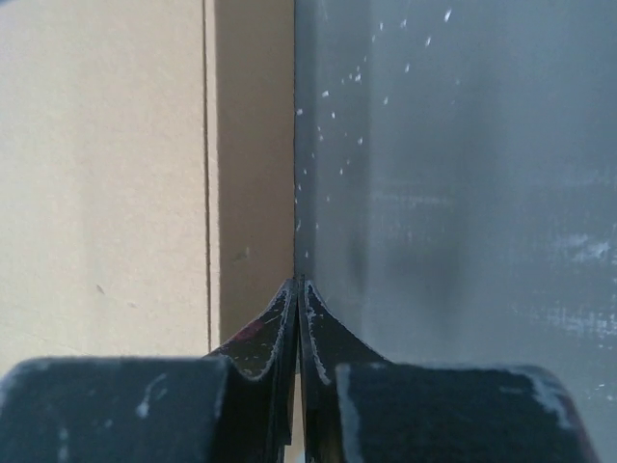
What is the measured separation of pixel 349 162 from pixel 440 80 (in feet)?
0.170

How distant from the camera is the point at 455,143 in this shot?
15.7cm

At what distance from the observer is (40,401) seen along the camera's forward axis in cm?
3.1

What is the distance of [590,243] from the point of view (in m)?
0.138

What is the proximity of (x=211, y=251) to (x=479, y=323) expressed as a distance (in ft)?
0.379

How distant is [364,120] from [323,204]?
0.145ft

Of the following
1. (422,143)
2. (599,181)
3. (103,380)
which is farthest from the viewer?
(422,143)

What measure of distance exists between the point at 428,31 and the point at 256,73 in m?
0.075

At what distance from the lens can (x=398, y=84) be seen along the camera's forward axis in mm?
165

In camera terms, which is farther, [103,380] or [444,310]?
[444,310]

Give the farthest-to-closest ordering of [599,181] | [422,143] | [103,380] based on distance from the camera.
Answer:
[422,143]
[599,181]
[103,380]

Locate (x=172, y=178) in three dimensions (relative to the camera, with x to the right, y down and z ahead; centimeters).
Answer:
(-5.8, -2.4, 15.9)

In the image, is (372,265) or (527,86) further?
(372,265)

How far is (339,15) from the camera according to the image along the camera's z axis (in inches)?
6.91

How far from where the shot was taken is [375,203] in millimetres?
175

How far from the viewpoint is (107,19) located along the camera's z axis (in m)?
0.167

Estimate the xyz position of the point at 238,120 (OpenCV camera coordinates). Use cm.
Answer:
(-2.9, -4.8, 15.7)

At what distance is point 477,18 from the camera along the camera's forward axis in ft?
0.489

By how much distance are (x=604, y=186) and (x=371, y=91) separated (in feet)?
0.324

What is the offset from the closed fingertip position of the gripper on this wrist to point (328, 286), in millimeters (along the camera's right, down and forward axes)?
(14, 6, 41)

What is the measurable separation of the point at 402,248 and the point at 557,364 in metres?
0.075

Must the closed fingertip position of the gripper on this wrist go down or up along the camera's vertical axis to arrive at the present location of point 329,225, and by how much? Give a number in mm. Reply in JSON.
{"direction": "up", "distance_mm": 25}

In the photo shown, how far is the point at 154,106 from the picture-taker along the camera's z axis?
0.159 m

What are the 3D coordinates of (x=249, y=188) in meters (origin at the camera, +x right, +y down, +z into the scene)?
(-0.026, -0.020, 0.165)

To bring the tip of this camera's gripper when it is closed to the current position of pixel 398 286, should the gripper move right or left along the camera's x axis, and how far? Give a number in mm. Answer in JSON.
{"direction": "right", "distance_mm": 45}

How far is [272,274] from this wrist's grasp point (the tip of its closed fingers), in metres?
0.035
